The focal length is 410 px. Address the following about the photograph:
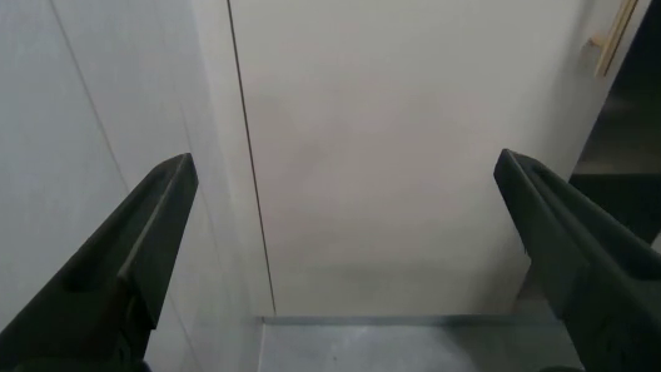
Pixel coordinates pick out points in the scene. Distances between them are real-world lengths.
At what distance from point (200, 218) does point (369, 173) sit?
0.660ft

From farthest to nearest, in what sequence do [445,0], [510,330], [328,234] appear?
[510,330]
[328,234]
[445,0]

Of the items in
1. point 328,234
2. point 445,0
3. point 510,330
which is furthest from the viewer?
point 510,330

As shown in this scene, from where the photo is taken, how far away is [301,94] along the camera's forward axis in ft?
1.346

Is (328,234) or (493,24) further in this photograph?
(328,234)

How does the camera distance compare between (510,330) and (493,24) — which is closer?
(493,24)

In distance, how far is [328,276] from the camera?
617 mm

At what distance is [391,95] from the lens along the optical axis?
0.417m

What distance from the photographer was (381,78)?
403 millimetres

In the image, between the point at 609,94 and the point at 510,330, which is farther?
the point at 510,330

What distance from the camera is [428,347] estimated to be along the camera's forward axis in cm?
72.2

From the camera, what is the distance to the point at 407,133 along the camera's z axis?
0.448 m

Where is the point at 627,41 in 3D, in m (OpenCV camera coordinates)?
(0.292, -0.141, 0.400)

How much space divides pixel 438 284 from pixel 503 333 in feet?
0.709

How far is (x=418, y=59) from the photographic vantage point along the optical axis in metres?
0.393

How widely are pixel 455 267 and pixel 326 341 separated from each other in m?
0.271

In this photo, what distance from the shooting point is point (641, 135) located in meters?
0.476

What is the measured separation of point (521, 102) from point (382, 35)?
17.0 centimetres

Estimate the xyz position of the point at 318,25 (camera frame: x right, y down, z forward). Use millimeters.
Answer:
(-11, -146, 367)

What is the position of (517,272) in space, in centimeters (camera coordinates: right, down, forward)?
(28.9, 13.3, 63.2)

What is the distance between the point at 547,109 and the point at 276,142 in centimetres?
29.5

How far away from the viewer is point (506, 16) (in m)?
0.371

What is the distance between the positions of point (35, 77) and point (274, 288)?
519 millimetres
